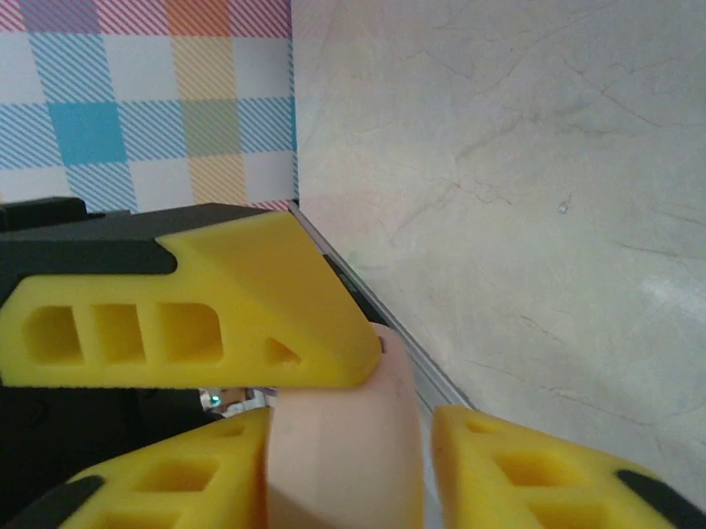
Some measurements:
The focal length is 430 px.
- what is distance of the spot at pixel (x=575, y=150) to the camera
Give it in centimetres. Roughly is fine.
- Somewhere near 20 cm.
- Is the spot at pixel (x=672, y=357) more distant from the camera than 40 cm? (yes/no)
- No
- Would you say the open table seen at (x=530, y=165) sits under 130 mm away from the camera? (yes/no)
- No
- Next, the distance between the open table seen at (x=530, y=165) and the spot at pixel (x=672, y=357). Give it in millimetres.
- It's about 112 mm.
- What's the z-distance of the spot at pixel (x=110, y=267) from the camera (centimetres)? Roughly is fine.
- Roughly 7 cm.
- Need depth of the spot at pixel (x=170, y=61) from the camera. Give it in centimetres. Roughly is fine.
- Depth: 63 cm.
